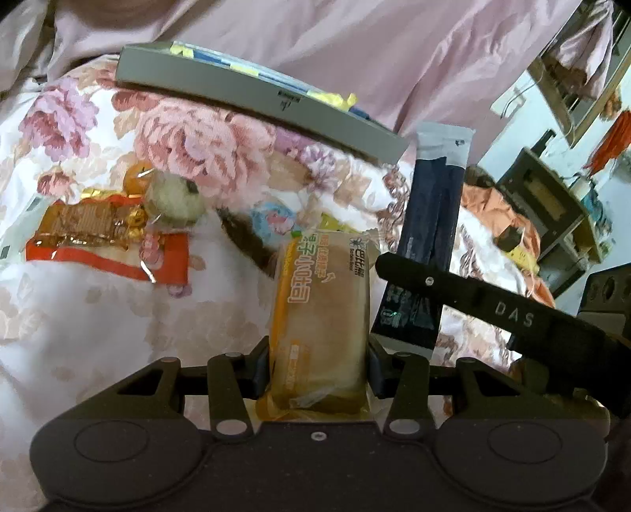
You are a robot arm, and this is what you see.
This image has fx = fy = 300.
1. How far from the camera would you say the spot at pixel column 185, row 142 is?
9.9 inches or so.
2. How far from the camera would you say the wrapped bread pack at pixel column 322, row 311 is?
4.9 inches or so.
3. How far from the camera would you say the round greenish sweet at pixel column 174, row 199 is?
7.8 inches or so.
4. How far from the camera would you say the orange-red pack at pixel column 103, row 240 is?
6.5 inches or so.
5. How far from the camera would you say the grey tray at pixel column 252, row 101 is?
9.9 inches or so.
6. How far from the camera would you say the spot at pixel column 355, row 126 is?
11.8 inches or so.
